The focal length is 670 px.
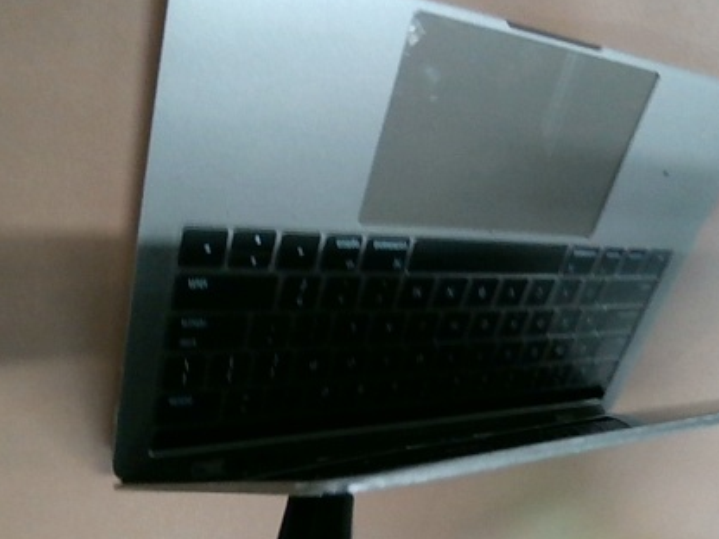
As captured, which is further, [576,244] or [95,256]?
[576,244]

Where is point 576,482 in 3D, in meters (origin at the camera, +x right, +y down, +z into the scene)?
(0.155, 0.153, 0.475)

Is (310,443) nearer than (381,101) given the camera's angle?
No

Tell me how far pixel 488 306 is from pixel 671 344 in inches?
6.97

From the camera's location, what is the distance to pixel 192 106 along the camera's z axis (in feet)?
0.732

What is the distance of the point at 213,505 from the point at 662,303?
0.939 feet

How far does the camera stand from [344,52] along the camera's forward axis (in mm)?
238

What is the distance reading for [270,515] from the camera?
346 mm

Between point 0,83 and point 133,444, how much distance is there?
0.152 metres

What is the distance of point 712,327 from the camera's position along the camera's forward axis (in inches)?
17.85

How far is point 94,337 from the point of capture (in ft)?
0.830

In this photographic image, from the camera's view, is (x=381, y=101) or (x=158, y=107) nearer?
(x=158, y=107)

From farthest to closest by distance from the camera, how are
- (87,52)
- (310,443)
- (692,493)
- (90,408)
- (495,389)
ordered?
(692,493), (495,389), (310,443), (90,408), (87,52)

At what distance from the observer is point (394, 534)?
15.89 inches

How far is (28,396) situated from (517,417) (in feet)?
0.860

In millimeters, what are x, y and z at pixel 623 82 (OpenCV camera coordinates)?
(120, -85, 304)

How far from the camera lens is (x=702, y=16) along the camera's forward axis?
0.310 metres

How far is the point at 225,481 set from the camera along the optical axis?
0.300 metres

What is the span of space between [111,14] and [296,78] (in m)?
0.063

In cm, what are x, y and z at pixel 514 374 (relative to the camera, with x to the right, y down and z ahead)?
(8.6, 5.9, 37.3)

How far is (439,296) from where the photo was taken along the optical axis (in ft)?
1.043

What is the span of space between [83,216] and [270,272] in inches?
2.90

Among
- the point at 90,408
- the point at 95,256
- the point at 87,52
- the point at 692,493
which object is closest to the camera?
the point at 87,52
